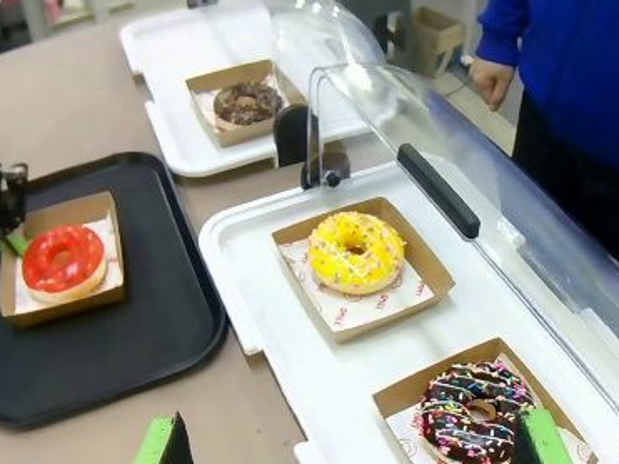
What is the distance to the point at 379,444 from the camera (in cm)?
46.5

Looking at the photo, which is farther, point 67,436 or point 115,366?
point 115,366

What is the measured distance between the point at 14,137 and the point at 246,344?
0.533 m

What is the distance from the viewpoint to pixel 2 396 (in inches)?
20.29

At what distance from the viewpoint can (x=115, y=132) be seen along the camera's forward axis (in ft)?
2.626

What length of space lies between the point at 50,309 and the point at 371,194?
36.4 centimetres

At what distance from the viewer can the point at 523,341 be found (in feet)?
1.726

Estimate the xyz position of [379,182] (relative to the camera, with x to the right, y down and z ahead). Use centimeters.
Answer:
(7.9, -5.6, 68.2)

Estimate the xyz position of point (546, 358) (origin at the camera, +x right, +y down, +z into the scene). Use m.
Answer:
(0.213, 0.115, 0.511)

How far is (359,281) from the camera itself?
0.558 meters

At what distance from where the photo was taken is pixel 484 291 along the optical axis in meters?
0.573

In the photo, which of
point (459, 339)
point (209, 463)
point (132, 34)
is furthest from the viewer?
point (132, 34)

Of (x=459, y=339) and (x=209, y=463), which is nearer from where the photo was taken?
(x=209, y=463)

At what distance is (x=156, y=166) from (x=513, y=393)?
0.501 meters

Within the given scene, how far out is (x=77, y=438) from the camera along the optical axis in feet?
1.586

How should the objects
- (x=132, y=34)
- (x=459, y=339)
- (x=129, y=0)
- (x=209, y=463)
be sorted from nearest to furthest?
1. (x=209, y=463)
2. (x=459, y=339)
3. (x=132, y=34)
4. (x=129, y=0)

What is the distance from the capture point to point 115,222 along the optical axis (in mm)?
643

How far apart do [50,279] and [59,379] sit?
10.3cm

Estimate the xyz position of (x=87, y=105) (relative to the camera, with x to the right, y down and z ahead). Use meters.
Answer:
(-0.334, -0.185, 0.852)

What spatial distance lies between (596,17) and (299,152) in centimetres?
38.0

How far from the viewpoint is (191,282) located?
60.4cm

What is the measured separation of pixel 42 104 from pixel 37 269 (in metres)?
0.393

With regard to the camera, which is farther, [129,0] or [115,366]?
[129,0]
